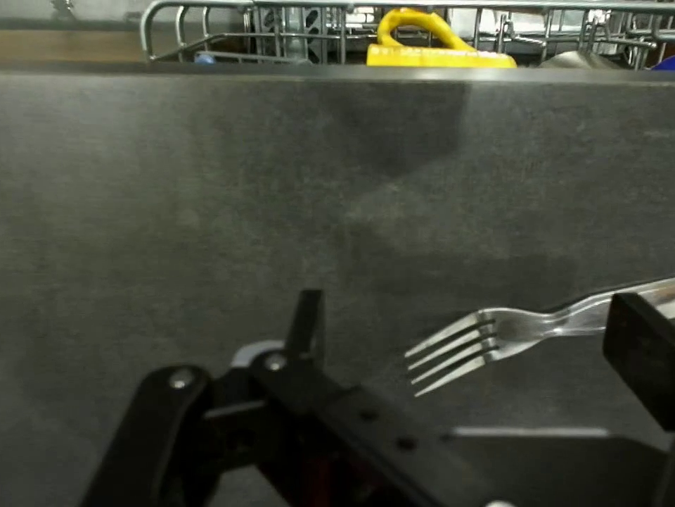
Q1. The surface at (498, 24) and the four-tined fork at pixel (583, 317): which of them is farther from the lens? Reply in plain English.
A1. Of the pair the surface at (498, 24) and the four-tined fork at pixel (583, 317), the one farther out is the surface at (498, 24).

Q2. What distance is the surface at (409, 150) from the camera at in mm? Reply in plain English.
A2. From where the picture was taken, the surface at (409, 150) is about 176 millimeters away.

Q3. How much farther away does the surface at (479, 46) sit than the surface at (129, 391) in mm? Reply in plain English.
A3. The additional distance from the camera to the surface at (479, 46), beyond the surface at (129, 391), is 147 millimeters.

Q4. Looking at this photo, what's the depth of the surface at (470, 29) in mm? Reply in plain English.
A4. The distance from the camera to the surface at (470, 29) comes out to 363 millimeters.

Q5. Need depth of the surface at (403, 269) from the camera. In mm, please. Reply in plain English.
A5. In this image, the depth of the surface at (403, 269) is roughly 195 millimeters.

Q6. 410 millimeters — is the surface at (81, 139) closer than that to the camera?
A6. yes

